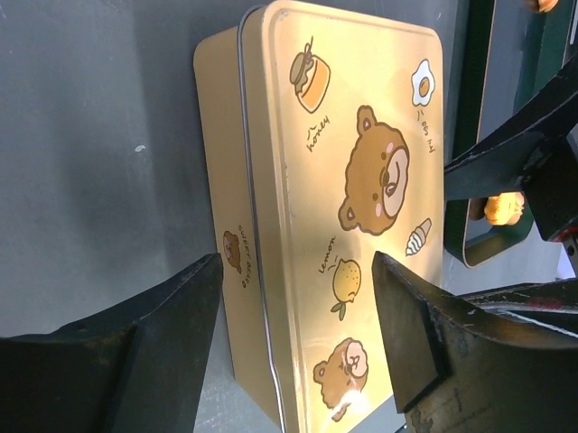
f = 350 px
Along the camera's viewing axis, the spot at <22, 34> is 0.11 meters out.
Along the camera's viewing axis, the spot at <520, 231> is 0.41 meters out.
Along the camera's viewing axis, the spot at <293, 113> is 0.12 meters out.
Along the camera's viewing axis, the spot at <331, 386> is 0.16 meters out.
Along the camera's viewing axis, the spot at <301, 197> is 0.13 meters out.
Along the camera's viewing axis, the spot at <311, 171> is 0.13 meters out.
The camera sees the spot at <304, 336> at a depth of 0.14 meters.
